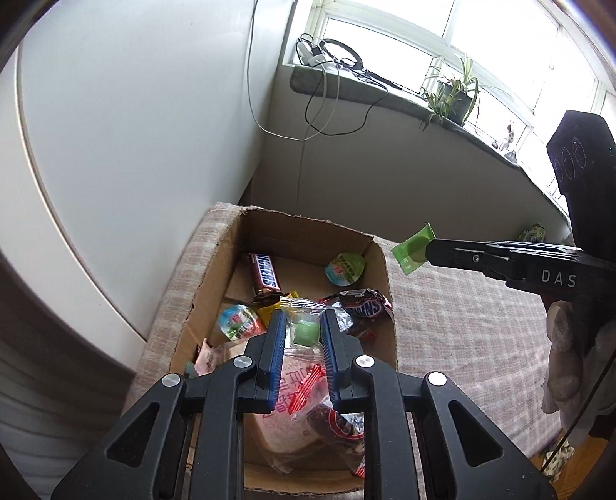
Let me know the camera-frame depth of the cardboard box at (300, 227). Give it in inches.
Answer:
Depth: 10.8 in.
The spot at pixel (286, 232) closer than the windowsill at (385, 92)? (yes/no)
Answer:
yes
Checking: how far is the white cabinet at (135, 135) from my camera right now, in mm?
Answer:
It's roughly 130 mm from the lens.
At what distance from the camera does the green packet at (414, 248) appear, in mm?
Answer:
The green packet at (414, 248) sits about 170 mm away.
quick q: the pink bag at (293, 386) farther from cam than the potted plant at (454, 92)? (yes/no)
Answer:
no
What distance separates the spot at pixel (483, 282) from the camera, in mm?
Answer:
Depth: 373 mm.
